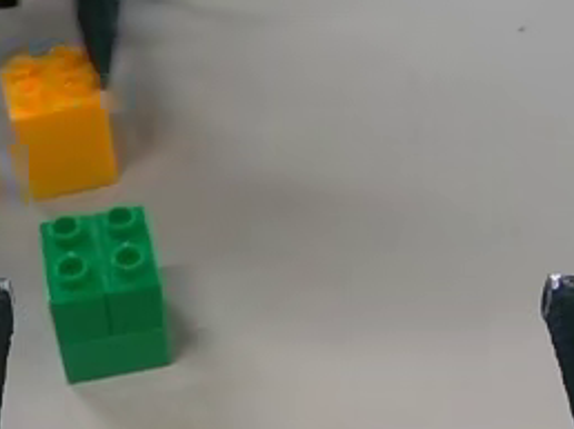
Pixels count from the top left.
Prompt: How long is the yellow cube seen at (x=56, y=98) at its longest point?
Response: 47 millimetres.

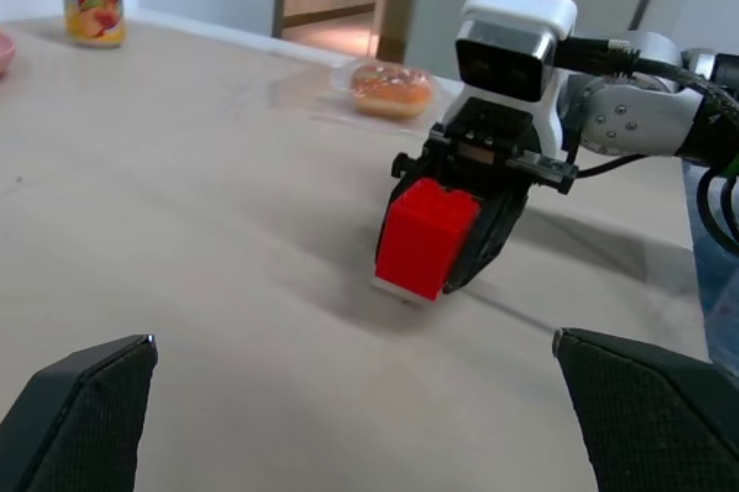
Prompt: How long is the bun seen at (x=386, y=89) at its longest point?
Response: 77 millimetres.

